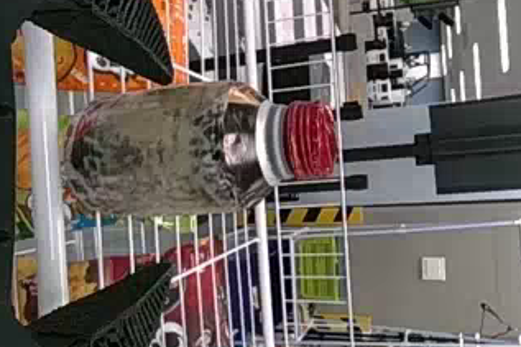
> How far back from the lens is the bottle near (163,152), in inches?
6 inches
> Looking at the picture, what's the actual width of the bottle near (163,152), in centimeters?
6 centimeters
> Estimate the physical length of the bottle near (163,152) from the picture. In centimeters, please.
13 centimeters
